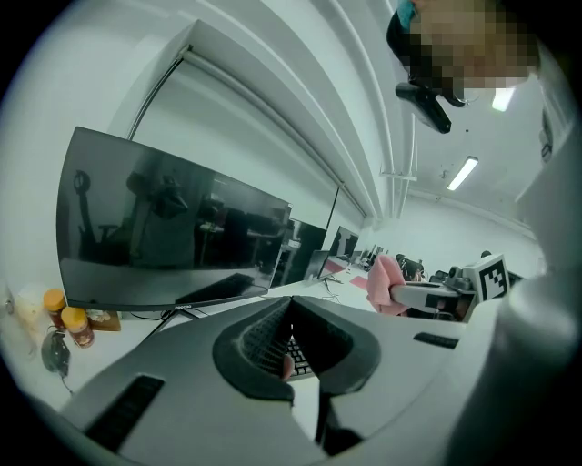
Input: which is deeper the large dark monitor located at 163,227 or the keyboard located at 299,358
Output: It would be the keyboard.
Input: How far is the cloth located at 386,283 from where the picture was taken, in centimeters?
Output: Approximately 18.4 centimeters.
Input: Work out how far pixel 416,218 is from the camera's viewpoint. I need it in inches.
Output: About 113.0 inches.
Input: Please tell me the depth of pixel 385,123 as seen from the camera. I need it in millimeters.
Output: Roughly 729 millimeters from the viewpoint.
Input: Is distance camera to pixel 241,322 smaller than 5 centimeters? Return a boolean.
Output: false
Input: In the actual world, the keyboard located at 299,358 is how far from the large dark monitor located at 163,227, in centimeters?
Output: Straight line: 50.3 centimeters.
